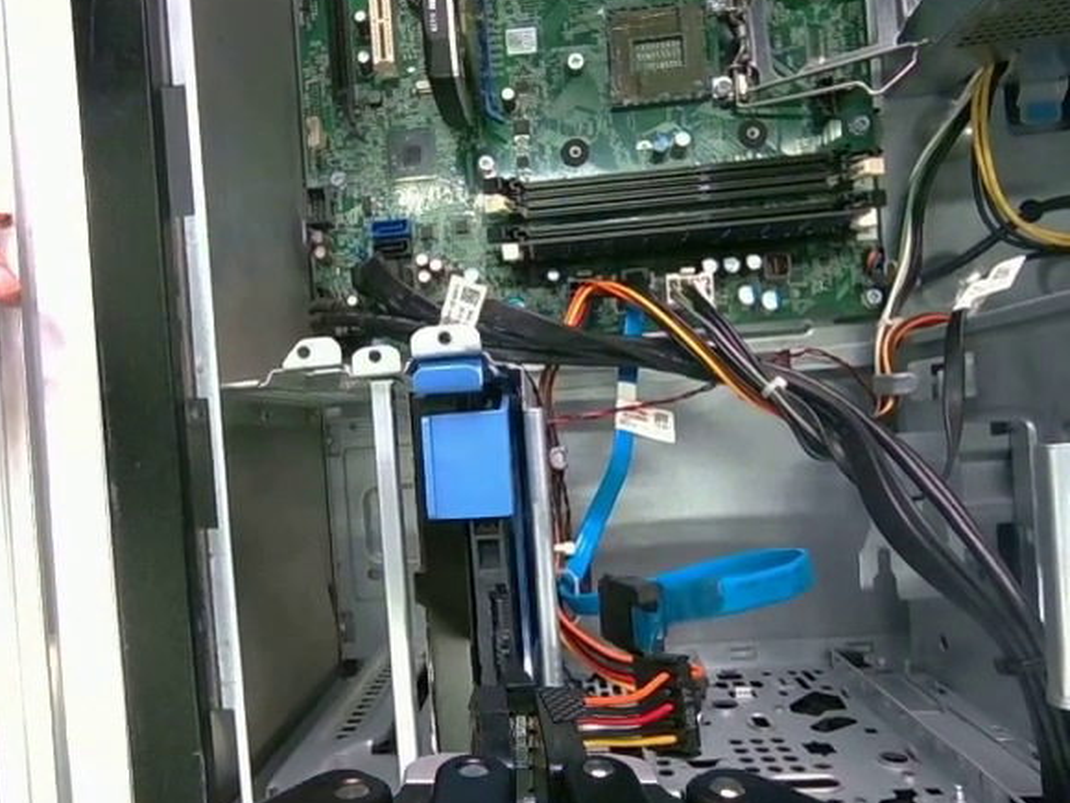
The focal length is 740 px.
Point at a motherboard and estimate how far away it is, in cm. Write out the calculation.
Location: (526, 143)
Endpoints: (307, 156), (879, 156)
Apparent size = 879 - 307 = 572 px
Actual size ≈ 24.2 cm
Distance = focal length × actual size / apparent size = 740 × 24.2 / 572 = 31.3 cm
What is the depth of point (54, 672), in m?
0.365
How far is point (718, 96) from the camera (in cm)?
30.9
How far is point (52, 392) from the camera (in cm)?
36.3
